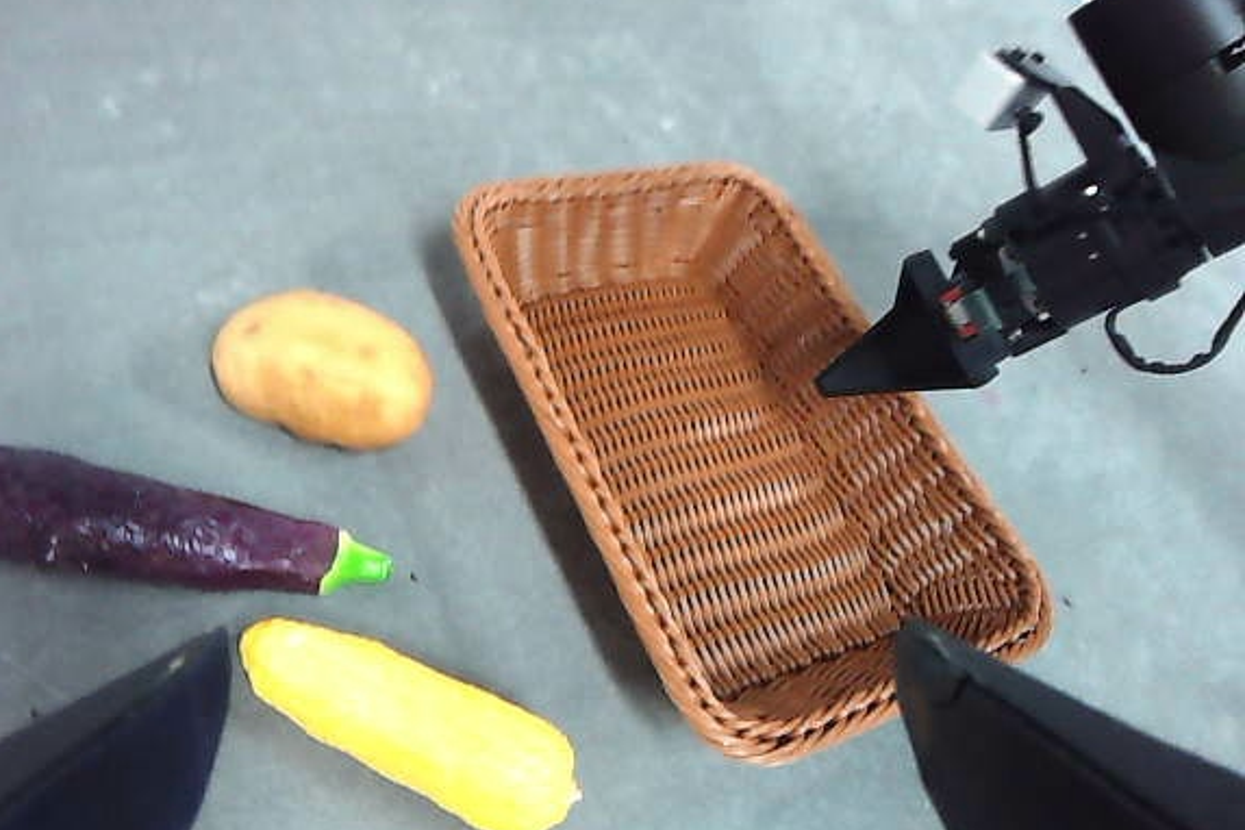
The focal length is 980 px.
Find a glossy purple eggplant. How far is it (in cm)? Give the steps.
Pixel: (127, 524)
Endpoints: (144, 580), (165, 483)
Size in the image = sqrt((165 - 144)^2 + (580 - 483)^2) = 99 px
Actual size ≈ 3.7 cm
Depth = focal length * actual size / size in the image = 980 * 3.7 / 99 = 36.6 cm
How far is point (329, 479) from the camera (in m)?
0.434
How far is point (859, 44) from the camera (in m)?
0.768
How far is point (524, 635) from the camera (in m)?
0.421
